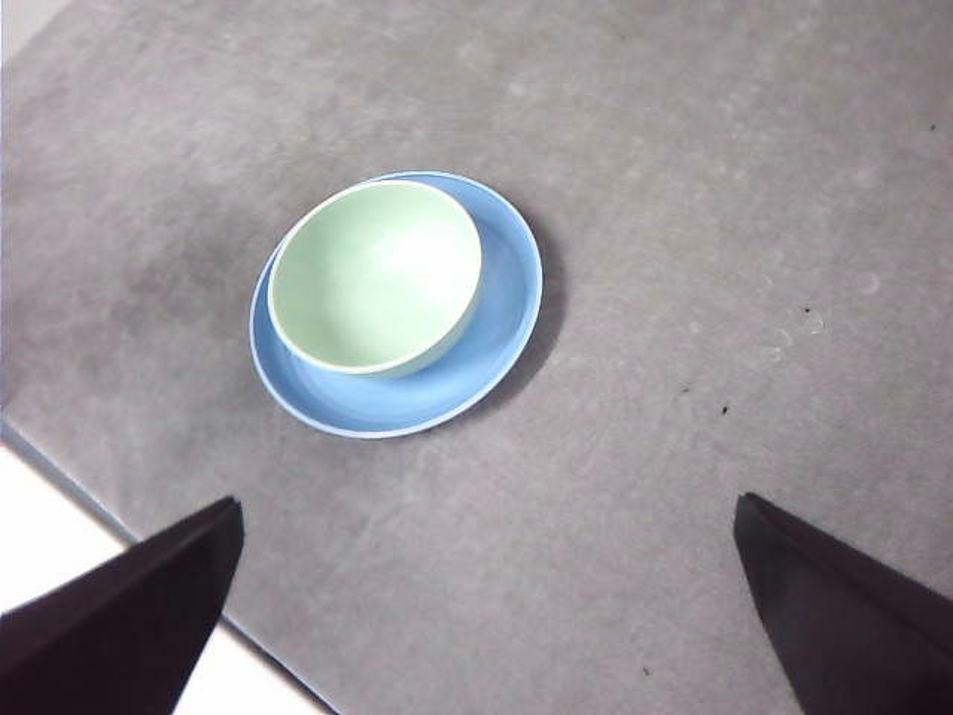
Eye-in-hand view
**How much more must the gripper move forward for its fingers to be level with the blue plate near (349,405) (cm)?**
about 28.3 centimeters

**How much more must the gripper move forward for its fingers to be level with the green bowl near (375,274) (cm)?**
about 34.4 centimeters

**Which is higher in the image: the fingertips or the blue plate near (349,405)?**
the blue plate near (349,405)

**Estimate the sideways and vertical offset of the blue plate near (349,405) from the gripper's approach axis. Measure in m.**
left by 0.089 meters, down by 0.112 meters

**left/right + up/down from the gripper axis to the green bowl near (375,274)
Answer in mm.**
left by 77 millimeters, down by 43 millimeters

